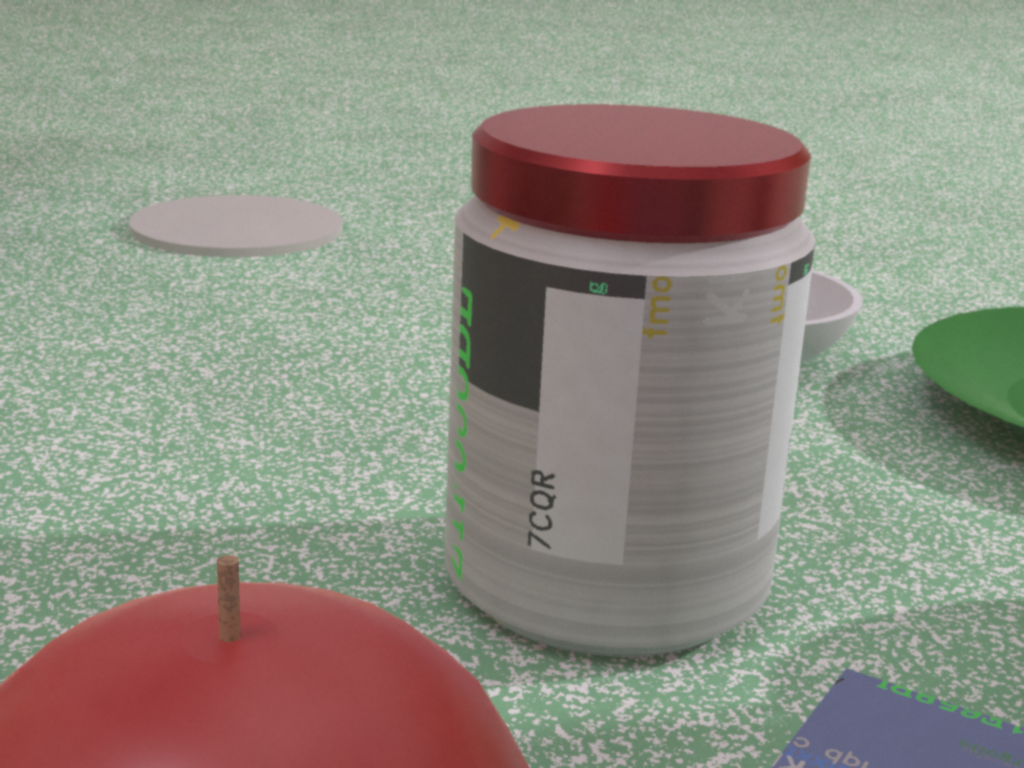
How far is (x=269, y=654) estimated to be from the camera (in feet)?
0.529

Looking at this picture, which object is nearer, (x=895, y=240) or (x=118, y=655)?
(x=118, y=655)

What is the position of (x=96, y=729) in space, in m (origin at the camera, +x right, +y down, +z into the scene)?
(-0.045, 0.038, 0.152)

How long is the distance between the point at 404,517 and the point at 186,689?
0.667ft

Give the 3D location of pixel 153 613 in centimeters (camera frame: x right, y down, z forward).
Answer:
(-4.4, 2.8, 17.1)

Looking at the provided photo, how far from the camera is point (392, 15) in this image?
1.406m

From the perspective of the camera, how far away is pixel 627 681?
0.959ft

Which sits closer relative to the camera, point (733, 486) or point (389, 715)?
point (389, 715)

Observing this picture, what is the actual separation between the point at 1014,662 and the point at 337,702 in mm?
200

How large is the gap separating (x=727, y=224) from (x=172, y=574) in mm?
154

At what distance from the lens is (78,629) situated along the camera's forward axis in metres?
0.175

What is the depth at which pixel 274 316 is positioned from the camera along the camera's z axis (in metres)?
0.505

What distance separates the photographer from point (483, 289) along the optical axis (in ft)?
0.927

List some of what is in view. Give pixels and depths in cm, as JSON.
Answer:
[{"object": "coaster", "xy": [235, 226], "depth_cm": 60.3}]

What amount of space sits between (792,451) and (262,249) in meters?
0.259

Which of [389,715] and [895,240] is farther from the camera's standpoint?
[895,240]

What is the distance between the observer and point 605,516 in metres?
0.283

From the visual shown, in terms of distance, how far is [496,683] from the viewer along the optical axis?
11.39 inches
